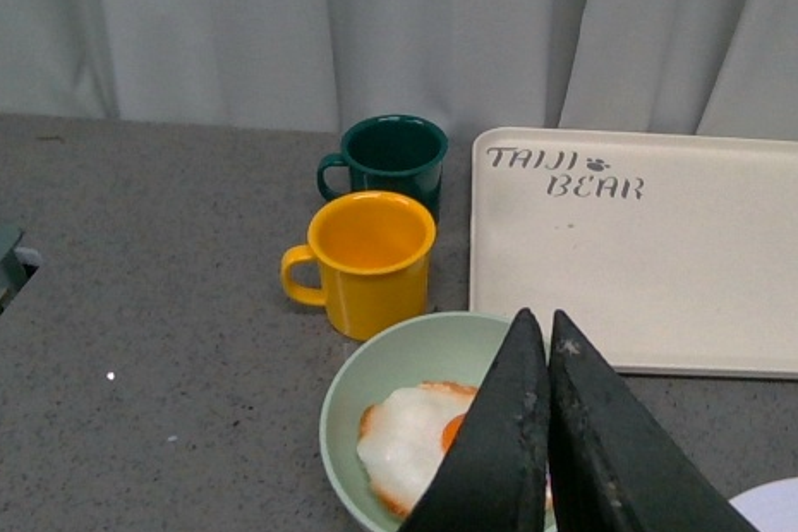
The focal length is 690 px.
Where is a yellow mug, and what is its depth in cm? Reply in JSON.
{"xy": [373, 237], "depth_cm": 44.8}
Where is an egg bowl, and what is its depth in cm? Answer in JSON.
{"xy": [448, 345], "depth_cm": 38.2}
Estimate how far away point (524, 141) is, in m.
0.630
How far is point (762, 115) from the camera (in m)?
0.615
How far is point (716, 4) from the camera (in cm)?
56.6
